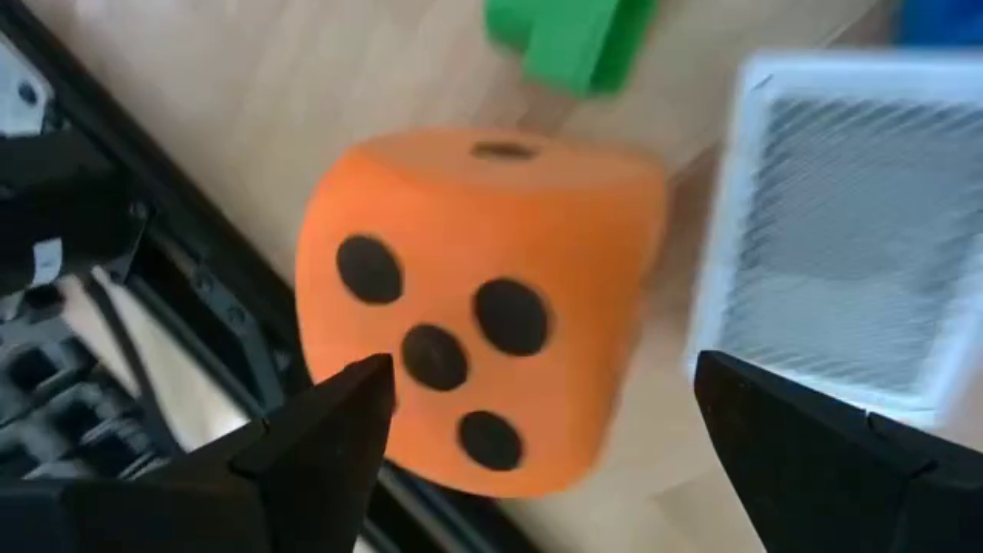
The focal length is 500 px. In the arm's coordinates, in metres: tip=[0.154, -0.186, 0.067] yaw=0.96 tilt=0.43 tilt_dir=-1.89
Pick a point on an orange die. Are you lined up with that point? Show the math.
Orange die: pixel (478, 292)
Spot straight below the gripper: (547, 357)
Gap right in the image ≈ -0.017 m
Gap up in the image ≈ 0.014 m
Image right, in the arm's axes = (cos(yaw), sin(yaw)) = (cos(0.96), sin(0.96)) = (0.574, 0.819)
Image up, in the arm's axes = (-sin(yaw), cos(yaw)) = (-0.819, 0.574)
Move = gap right * image right + gap up * image up = -0.017 * (0.574, 0.819) + 0.014 * (-0.819, 0.574) = (-0.021, -0.006) m
Target = tip + move = (0.154, -0.186) + (-0.021, -0.006) = (0.133, -0.192) m
Distance to move = sqrt((-0.021)^2 + (-0.006)^2) = 0.022 m
Lined up (within 0.02 m)? 0.022 >= 0.02, so no
